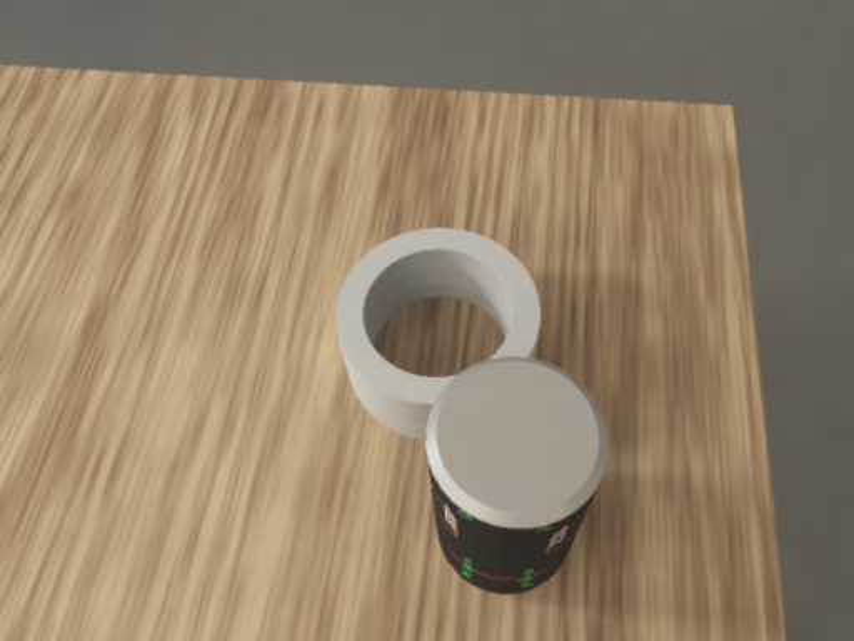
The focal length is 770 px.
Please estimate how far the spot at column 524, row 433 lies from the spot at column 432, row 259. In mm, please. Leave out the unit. 163
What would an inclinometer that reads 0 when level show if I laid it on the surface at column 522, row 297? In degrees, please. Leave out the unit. 0
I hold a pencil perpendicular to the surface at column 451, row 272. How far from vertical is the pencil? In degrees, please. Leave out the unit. 90
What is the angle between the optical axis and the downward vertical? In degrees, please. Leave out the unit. 31
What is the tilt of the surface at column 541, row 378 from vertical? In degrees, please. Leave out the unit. 90
